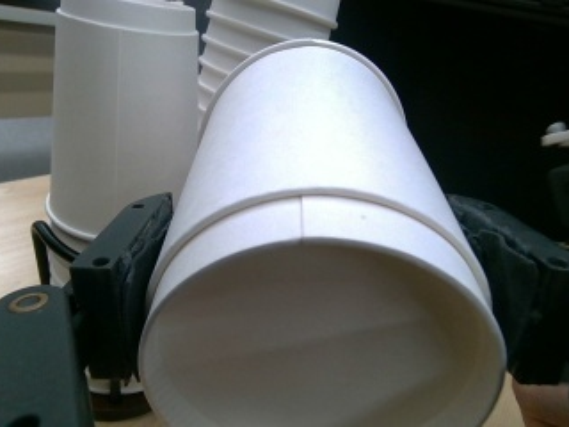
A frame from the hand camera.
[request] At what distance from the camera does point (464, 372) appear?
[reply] roughly 77 millimetres
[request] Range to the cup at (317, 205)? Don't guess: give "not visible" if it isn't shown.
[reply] roughly 64 millimetres
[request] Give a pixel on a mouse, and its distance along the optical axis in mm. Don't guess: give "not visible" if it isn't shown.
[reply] not visible
